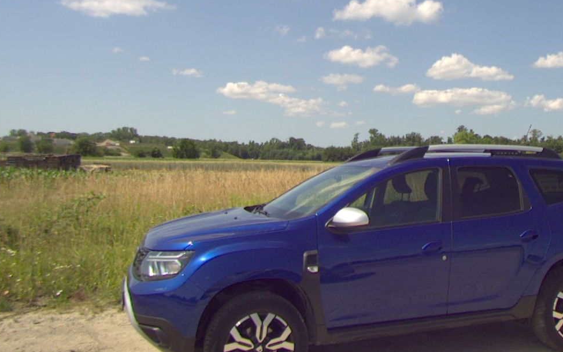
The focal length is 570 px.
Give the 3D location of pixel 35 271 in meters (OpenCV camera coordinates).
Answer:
(-2.70, 1.03, 6.83)

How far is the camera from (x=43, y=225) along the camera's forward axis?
8917 mm

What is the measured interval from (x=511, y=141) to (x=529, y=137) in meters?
0.46

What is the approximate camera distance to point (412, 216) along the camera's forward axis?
16.2ft

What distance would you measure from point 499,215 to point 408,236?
834mm

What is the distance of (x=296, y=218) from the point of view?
13.3ft

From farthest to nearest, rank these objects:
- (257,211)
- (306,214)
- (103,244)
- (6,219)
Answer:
(6,219) → (103,244) → (257,211) → (306,214)

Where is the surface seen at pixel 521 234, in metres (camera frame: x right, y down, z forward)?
(1.92, 0.46, 4.40)

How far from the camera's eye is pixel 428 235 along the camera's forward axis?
4181 millimetres

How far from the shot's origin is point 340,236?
13.3 ft

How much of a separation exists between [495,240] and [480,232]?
0.49ft

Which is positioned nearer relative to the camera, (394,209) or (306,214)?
(306,214)

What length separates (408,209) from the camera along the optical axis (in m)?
4.97

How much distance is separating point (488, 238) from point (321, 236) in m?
1.35

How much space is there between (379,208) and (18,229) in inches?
209

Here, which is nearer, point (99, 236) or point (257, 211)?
point (257, 211)

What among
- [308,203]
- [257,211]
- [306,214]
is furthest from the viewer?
[257,211]

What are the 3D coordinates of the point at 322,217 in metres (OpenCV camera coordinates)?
(0.31, 0.28, 4.09)

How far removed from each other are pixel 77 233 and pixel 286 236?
500 centimetres

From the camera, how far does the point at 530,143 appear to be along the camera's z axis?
15.8 feet

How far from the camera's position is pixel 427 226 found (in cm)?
420

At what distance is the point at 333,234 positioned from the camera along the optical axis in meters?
4.04

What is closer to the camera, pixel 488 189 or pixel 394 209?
pixel 394 209
